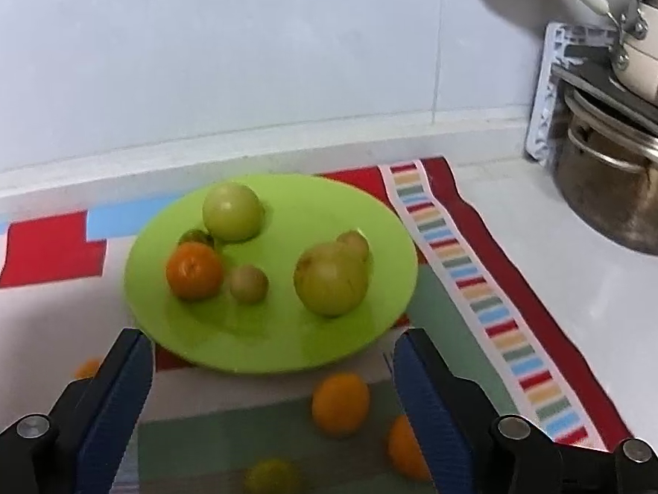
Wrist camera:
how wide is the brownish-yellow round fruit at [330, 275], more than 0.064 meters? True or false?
False.
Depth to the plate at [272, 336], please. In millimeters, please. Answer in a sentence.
Along the camera's viewing axis, the plate at [272, 336] is 294 millimeters out.
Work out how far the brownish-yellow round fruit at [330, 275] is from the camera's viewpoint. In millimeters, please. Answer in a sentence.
The distance from the camera to the brownish-yellow round fruit at [330, 275] is 284 millimeters.
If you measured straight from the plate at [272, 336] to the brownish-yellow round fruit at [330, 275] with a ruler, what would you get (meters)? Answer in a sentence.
The straight-line distance between the plate at [272, 336] and the brownish-yellow round fruit at [330, 275] is 0.056 meters.
